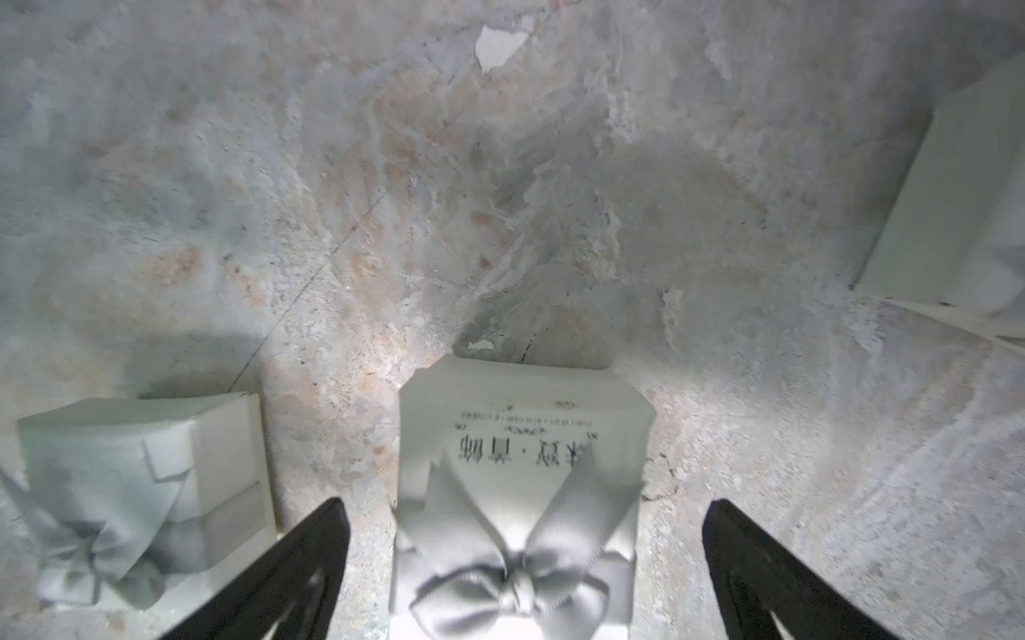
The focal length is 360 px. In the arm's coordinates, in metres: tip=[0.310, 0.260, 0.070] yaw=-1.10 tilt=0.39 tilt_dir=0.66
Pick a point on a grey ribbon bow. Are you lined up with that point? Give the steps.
Grey ribbon bow: pixel (550, 583)
Going straight down, the gripper lands at: (525, 507)
Error right in the image ≈ 0.007 m
Error up in the image ≈ -0.020 m
Image right, in the arm's axes = (cos(yaw), sin(yaw)) = (cos(-1.10), sin(-1.10)) = (0.454, -0.891)
Image up, in the arm's axes = (-sin(yaw), cos(yaw)) = (0.891, 0.454)
Move = error right * image right + error up * image up = 0.007 * (0.454, -0.891) + (-0.020) * (0.891, 0.454) = (-0.015, -0.015) m
New position = tip + move = (0.310, 0.260) + (-0.015, -0.015) = (0.295, 0.245) m
Distance to move = sqrt((-0.015)^2 + (-0.015)^2) = 0.021 m
Lined up (within 0.02 m)? 0.021 >= 0.02, so no
